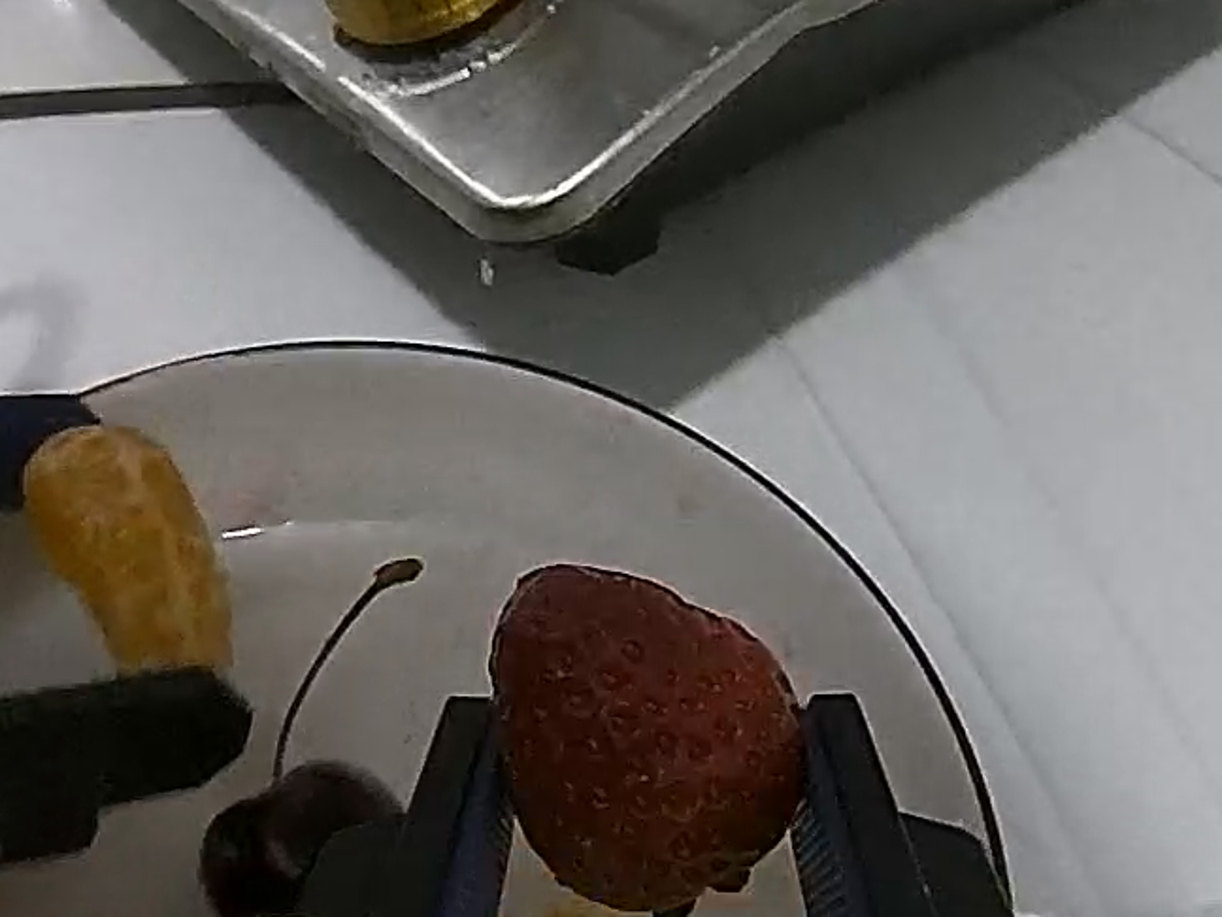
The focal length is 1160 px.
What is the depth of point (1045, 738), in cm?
17.6
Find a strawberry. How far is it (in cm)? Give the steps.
Location: (647, 738)
Edge pixels: (646, 580), (646, 912)
Apparent span = 912 - 580 = 332 px
Actual span ~ 3.2 cm
Distance = focal length * actual span / apparent span = 1160 * 3.2 / 332 = 11.2 cm
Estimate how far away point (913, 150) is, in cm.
28.3
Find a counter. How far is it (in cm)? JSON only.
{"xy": [1138, 399], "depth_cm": 22.7}
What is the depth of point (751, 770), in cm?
10.4
